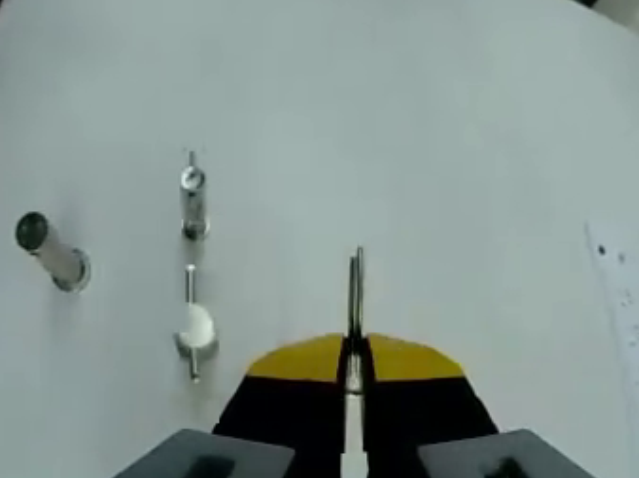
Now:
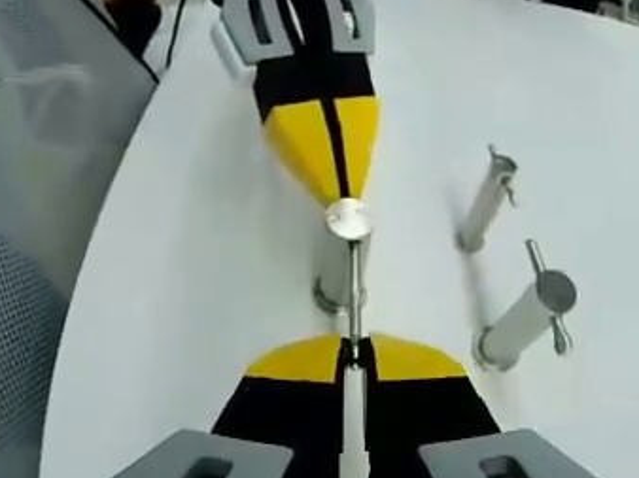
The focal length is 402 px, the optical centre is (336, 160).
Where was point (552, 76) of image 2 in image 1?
[379, 31]
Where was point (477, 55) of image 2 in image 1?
[296, 2]
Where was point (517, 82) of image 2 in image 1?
[328, 36]
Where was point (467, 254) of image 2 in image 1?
[190, 234]
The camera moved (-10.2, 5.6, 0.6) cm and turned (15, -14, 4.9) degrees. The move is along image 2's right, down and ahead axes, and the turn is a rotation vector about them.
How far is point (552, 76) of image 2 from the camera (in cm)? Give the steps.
Same point in image 1: (379, 31)
Lens distortion: too large to triangulate
Depth ≈ 38.2 cm
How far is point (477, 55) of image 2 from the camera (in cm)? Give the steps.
Same point in image 1: (296, 2)
Lens distortion: too large to triangulate
Depth ≈ 39.5 cm
